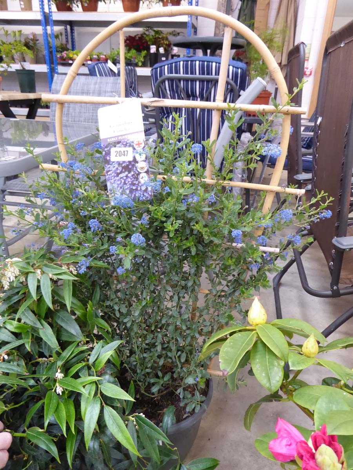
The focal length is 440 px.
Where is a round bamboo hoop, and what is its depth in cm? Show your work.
Pixel: (221, 80)
Endpoints: (85, 46), (285, 96)
Apparent size = √((285 − 85)² + (96 − 46)²) = 206 px
Physical size ≈ 35.6 cm
Depth = focal length × physical size ÷ apparent size = 440 × 35.6 ÷ 206 = 76.0 cm
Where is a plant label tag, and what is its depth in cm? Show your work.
Pixel: (125, 150)
Endpoints: (117, 105), (132, 199)
Apparent size = √((132 − 117)² + (199 − 105)²) = 95 px
Physical size ≈ 16.7 cm
Depth = focal length × physical size ÷ apparent size = 440 × 16.7 ÷ 95 = 77.3 cm
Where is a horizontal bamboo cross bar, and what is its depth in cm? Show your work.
Pixel: (171, 104)
Endpoints: (42, 96), (305, 110)
Apparent size = √((305 − 42)² + (110 − 96)²) = 263 px
Physical size ≈ 45.6 cm
Depth = focal length × physical size ÷ apparent size = 440 × 45.6 ÷ 263 = 76.3 cm
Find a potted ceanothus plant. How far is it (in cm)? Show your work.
Pixel: (164, 261)
Endpoints: (164, 129), (186, 453)
Apparent size = √((186 − 164)² + (453 − 129)²) = 325 px
Physical size ≈ 59.6 cm
Depth = focal length × physical size ÷ apparent size = 440 × 59.6 ÷ 325 = 80.7 cm
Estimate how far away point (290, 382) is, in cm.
72.3
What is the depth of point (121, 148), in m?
0.769
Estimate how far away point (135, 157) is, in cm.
76.6
